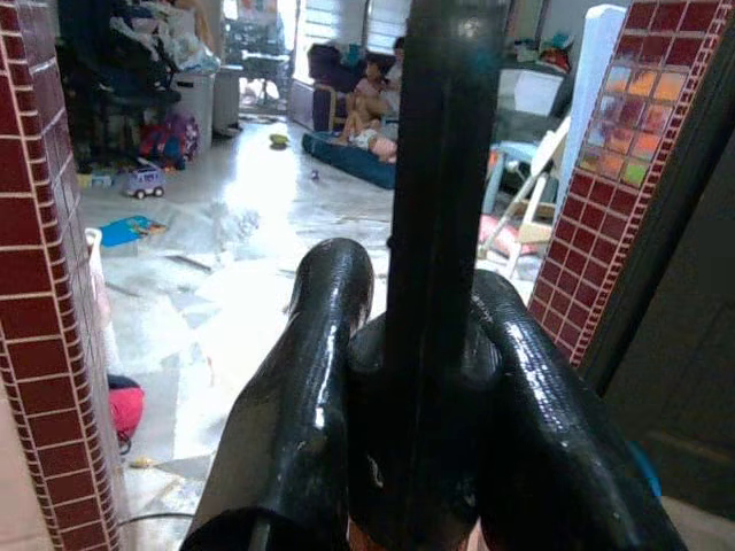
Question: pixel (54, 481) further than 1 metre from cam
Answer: no

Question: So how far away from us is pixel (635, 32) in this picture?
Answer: 76.1 centimetres

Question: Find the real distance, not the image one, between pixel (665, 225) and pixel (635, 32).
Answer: 32.3 centimetres

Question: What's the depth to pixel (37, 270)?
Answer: 44.3 centimetres

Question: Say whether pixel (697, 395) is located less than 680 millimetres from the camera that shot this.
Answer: no

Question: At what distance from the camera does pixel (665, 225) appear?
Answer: 80.5 centimetres

